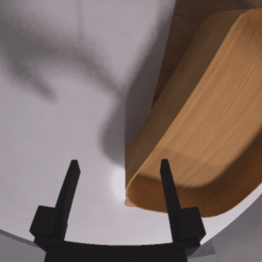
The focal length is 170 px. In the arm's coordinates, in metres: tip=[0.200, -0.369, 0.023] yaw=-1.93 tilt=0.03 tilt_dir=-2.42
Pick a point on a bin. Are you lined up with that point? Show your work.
Bin: at (223, 115)
Where the gripper would land: (120, 121)
Offset right in the picture ≈ 0.154 m
Offset up in the picture ≈ 0.007 m
Picture right, in the arm's axes = (cos(yaw), sin(yaw)) = (cos(-1.93), sin(-1.93)) = (-0.352, -0.936)
Picture up, in the arm's axes = (-sin(yaw), cos(yaw)) = (0.936, -0.352)
Move = offset right * picture right + offset up * picture up = 0.154 * (-0.352, -0.936) + 0.007 * (0.936, -0.352) = (-0.048, -0.147) m
New position = tip + move = (0.200, -0.369) + (-0.048, -0.147) = (0.152, -0.516) m
Length of the move = sqrt((-0.048)^2 + (-0.147)^2) = 0.155 m
Lined up (within 0.02 m)? 0.155 >= 0.02, so no
